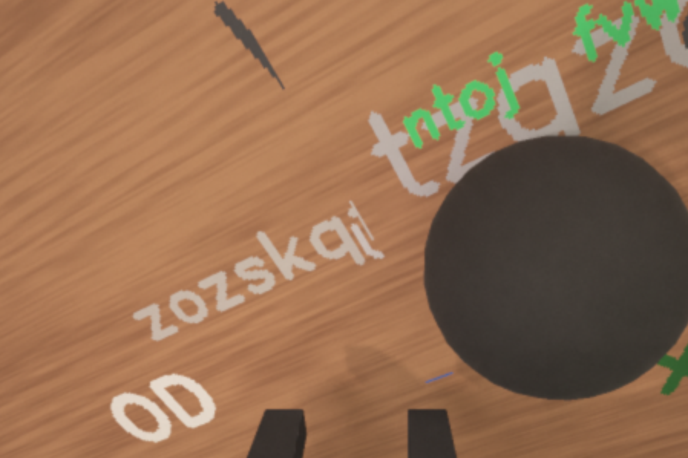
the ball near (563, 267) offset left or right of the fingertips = 0.04 m right
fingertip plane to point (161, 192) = 0.04 m
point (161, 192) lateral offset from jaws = 0.05 m left
